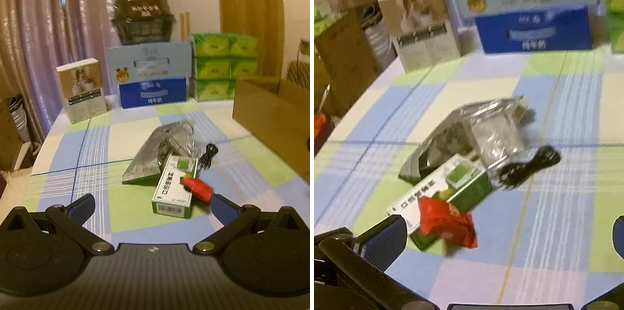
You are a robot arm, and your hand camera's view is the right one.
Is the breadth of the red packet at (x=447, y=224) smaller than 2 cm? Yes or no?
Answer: No
